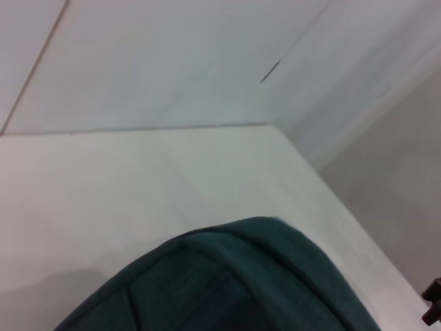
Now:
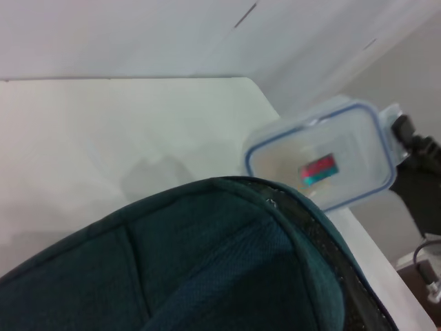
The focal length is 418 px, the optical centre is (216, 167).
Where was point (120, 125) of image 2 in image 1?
[165, 169]
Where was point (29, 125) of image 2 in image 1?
[92, 171]
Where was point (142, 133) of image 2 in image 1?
[184, 176]
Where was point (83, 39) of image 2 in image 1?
[136, 97]
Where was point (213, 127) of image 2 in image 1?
[245, 170]
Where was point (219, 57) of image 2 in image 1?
[248, 108]
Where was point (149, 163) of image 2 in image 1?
[191, 202]
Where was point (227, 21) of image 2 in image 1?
[256, 76]
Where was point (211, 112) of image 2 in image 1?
[243, 157]
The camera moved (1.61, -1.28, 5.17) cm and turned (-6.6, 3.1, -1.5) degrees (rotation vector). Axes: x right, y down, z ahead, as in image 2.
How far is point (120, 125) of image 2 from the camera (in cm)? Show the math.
Same point in image 1: (165, 169)
Lens distortion: small
With the camera's turn undone = (165, 169) rotated by (6.6, -3.1, 1.5) degrees = (142, 119)
Shift in x = 142 - 120 = 22 px
Pixels from centre = 142 - 216 = -74 px
Depth = (focal length * move right - pixels from centre * move ahead) / shift = (418 * 1.61 - (-74) * 5.17) / 22 = (672.98 - (-382.58)) / 22 = 1055.56 / 22 = 48.0 cm
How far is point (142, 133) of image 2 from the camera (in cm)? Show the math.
Same point in image 1: (184, 176)
Lens distortion: small
With the camera's turn undone = (184, 176) rotated by (6.6, -3.1, 1.5) degrees = (161, 126)
Shift in x = 161 - 142 = 19 px
Pixels from centre = 161 - 216 = -55 px
Depth = (focal length * move right - pixels from centre * move ahead) / shift = (418 * 1.61 - (-55) * 5.17) / 19 = (672.98 - (-284.35)) / 19 = 957.33 / 19 = 50.4 cm
